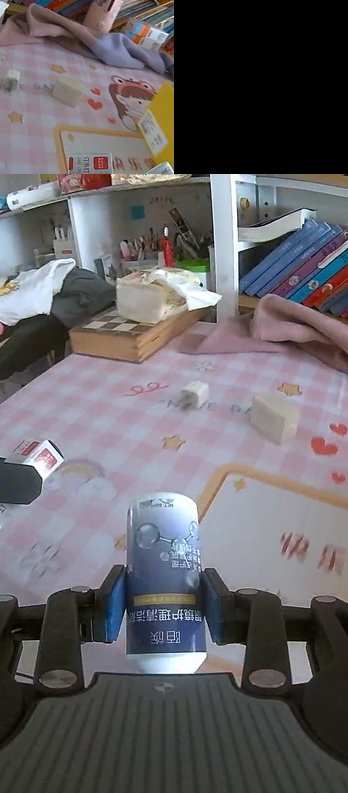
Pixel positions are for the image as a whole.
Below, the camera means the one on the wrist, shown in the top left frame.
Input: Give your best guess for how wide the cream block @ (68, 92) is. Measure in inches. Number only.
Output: 2.3
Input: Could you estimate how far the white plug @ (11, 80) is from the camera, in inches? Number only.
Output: 16.3
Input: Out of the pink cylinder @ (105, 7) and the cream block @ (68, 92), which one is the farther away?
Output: pink cylinder
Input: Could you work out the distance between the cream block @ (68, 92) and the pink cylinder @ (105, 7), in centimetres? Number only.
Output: 34.5
